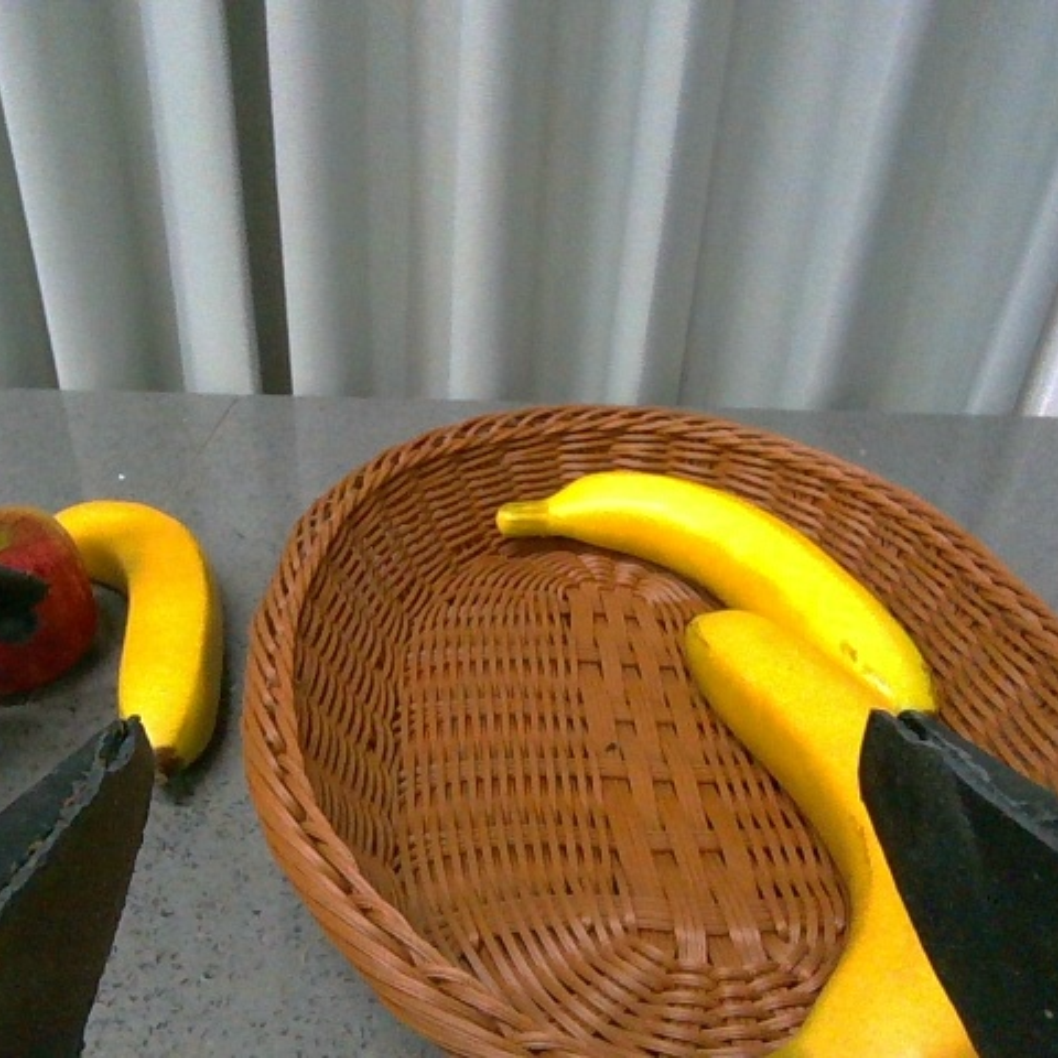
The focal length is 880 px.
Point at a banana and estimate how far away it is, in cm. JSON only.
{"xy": [748, 556], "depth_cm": 35.2}
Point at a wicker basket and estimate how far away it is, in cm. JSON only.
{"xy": [508, 805], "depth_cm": 28.3}
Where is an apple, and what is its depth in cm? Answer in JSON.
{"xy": [23, 538], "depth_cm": 33.6}
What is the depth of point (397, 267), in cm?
61.7
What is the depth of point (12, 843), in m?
0.077
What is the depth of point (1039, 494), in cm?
50.3
